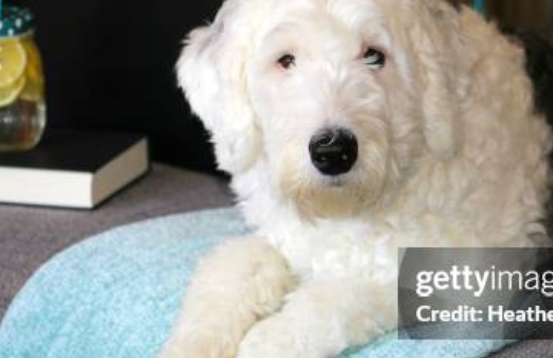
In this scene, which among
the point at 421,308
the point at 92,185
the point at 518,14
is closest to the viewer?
the point at 421,308

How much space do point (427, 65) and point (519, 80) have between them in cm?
27

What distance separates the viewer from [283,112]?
1.82 m

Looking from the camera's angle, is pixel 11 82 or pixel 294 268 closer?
pixel 294 268

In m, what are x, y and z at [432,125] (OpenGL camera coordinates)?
(0.22, 0.08, -1.89)

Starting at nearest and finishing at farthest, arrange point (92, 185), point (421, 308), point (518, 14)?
1. point (421, 308)
2. point (92, 185)
3. point (518, 14)

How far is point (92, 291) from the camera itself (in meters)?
2.09

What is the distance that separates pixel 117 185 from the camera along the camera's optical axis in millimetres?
2466

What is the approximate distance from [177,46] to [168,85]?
10 centimetres

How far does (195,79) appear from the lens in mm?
2006

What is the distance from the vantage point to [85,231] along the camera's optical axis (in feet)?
7.51

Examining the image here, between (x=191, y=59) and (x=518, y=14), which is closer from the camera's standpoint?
(x=191, y=59)

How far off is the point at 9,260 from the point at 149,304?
0.33 meters

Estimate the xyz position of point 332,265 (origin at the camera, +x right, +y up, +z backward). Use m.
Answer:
(0.08, -0.13, -1.96)

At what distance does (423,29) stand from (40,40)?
40.1 inches

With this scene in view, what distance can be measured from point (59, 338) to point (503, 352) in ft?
2.30

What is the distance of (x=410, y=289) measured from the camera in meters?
1.92

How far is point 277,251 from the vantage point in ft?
6.67

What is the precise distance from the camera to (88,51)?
259 centimetres

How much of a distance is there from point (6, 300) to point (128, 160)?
16.4 inches

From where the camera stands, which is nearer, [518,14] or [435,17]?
[435,17]

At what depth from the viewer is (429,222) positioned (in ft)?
6.45

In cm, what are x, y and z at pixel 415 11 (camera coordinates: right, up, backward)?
(20, 24, -190)
